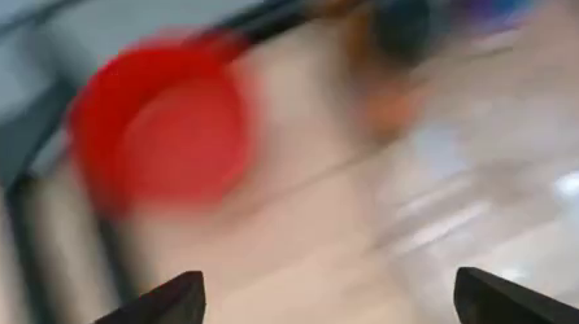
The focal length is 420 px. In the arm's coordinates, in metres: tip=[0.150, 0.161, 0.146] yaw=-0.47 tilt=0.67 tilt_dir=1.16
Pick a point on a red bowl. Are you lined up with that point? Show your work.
Red bowl: at (161, 121)
Where the gripper would land if it went straight down: (317, 320)
Offset right in the image ≈ -0.111 m
Offset up in the image ≈ 0.141 m
Image right, in the arm's axes = (cos(yaw), sin(yaw)) = (cos(-0.47), sin(-0.47)) = (0.892, -0.453)
Image up, in the arm's axes = (-sin(yaw), cos(yaw)) = (0.453, 0.892)
Move = offset right × image right + offset up × image up = -0.111 × (0.892, -0.453) + 0.141 × (0.453, 0.892) = (-0.035, 0.176) m
New position = tip + move = (0.150, 0.161) + (-0.035, 0.176) = (0.115, 0.337) m
Length of the move = √((-0.035)² + 0.176²) = 0.179 m
Lined up (within 0.02 m)? 0.179 ≥ 0.02, so no
